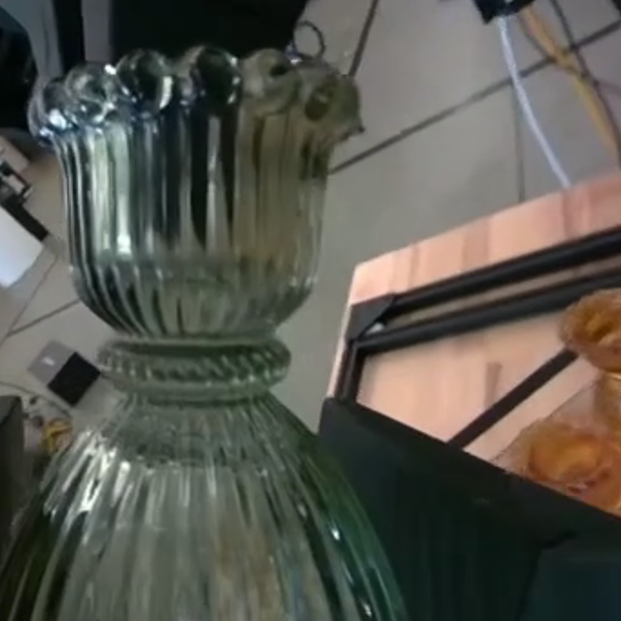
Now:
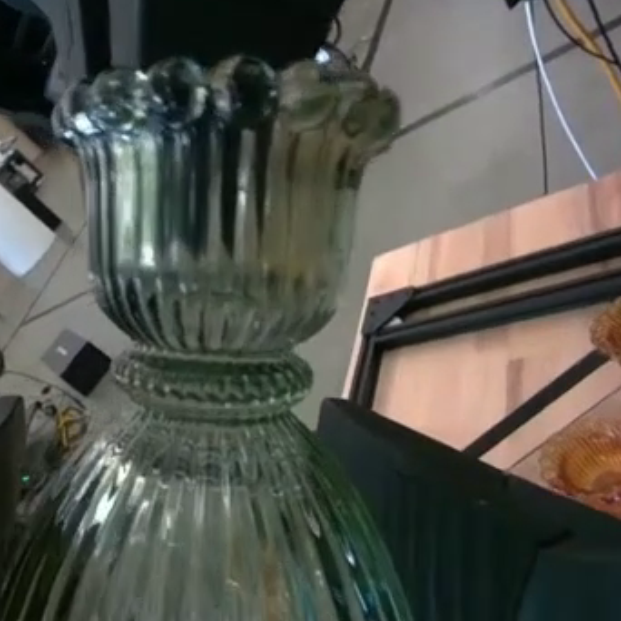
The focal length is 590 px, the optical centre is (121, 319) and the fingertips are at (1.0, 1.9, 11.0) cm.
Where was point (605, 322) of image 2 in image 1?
[571, 320]
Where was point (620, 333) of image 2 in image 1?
[585, 330]
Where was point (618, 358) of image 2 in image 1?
[585, 355]
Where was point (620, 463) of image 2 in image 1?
[587, 455]
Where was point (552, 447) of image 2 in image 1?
[524, 440]
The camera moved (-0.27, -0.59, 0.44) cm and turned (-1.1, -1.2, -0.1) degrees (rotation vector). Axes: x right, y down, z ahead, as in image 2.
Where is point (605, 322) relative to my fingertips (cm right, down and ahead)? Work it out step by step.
In image 1: (571, 320)
Lens distortion: small, but there's too little parallax to triangulate reliably
Depth by eye ≈ 27.1 cm
Right of the camera ≈ 22.6 cm
Down from the camera ≈ 0.1 cm
From the fingertips = (right, down, depth) - fingertips = (22.6, 0.1, 27.1) - (1.0, 1.9, 11.0) = (21.6, -1.8, 16.1) cm
Would the fingertips close on that exact spot? no
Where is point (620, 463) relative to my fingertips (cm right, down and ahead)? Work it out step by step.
In image 1: (587, 455)
Lens distortion: small
With the camera's turn undone = (587, 455) rotated by (1.1, 1.2, 0.1) degrees = (605, 446)
Disparity in y = 446 - 463 = -17 px
Pixels from centre = 446 - 319 = 127 px
Depth = (focal length × move down - pixels from centre × move ahead) / disparity = (590 × (-0.59) - 127 × 0.44) / (-17) = (-348.1 - 55.88) / (-17) = -403.98 / (-17) = 23.8 cm
Right of the camera ≈ 20.4 cm
Down from the camera ≈ 5.9 cm
From the fingertips = (right, down, depth) - fingertips = (20.4, 5.9, 23.8) - (1.0, 1.9, 11.0) = (19.4, 4.0, 12.8) cm
Would the fingertips close on that exact spot? no
